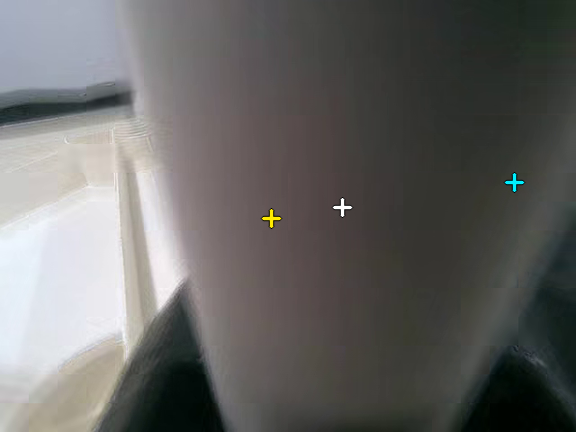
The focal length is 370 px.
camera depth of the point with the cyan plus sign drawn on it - 5.5 cm
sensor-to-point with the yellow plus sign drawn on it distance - 5.8 cm
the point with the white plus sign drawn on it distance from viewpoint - 5.4 cm
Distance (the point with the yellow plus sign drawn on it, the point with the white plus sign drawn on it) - 1.1 cm
